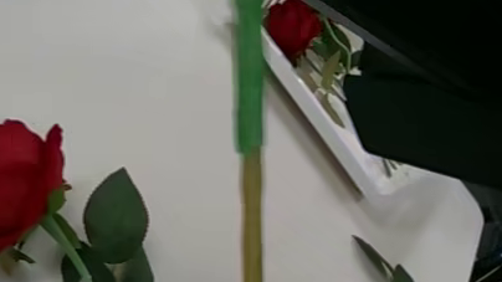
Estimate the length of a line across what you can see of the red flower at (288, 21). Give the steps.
Physical span ≈ 7.1 cm
Opposite edges: (273, 6), (310, 43)
Apparent span = √((310 − 273)² + (43 − 6)²) = 52 px
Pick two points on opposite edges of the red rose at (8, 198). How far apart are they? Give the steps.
Physical span ≈ 7.3 cm
Opposite edges: (8, 121), (8, 246)
Apparent span = 246 − 121 = 125 px
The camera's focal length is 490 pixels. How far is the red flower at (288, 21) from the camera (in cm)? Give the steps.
Depth = focal length × physical span / apparent span = 490 × 7.1 / 52 = 66.9 cm
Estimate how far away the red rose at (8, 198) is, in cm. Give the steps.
Depth = focal length × physical span / apparent span = 490 × 7.3 / 125 = 28.6 cm
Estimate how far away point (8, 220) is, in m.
0.275
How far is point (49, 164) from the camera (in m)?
0.282
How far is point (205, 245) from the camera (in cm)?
43.2
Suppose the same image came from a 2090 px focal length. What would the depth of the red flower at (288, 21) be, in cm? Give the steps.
Depth = focal length × physical span / apparent span = 2090 × 7.1 / 52 = 285.4 cm
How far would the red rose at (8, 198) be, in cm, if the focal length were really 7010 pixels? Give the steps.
Depth = focal length × physical span / apparent span = 7010 × 7.3 / 125 = 409.4 cm
